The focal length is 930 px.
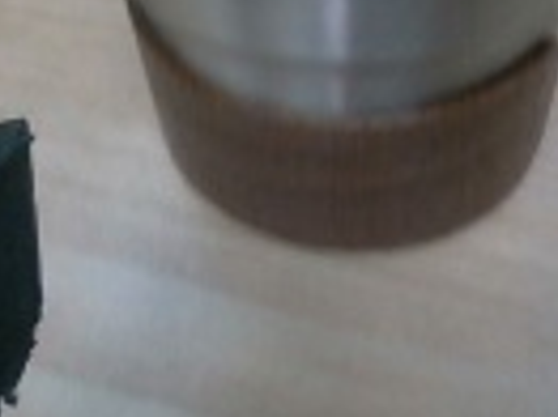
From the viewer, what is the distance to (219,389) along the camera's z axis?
13.4cm

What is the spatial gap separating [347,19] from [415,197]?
0.125 feet

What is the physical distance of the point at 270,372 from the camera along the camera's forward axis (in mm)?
135

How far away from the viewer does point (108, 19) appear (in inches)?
7.01

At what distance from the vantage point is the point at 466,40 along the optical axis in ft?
0.35

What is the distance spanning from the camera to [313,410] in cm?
13.1

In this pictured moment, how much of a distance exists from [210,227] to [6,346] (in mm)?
65

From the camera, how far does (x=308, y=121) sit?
120 millimetres

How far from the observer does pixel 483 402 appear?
5.12 inches

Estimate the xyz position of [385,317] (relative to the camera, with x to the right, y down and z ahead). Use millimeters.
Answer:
(16, 16, 138)

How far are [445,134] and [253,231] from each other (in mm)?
39

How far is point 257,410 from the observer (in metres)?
0.13

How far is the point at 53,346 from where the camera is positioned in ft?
0.46

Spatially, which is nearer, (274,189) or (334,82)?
(334,82)

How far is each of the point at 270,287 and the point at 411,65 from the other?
0.05 meters

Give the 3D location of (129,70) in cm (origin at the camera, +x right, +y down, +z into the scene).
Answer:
(-2.7, -2.6, 17.0)

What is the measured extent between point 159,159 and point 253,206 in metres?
0.03

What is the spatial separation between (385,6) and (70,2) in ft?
0.33

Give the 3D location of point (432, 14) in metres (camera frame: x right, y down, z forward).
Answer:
(0.017, -0.022, 0.102)
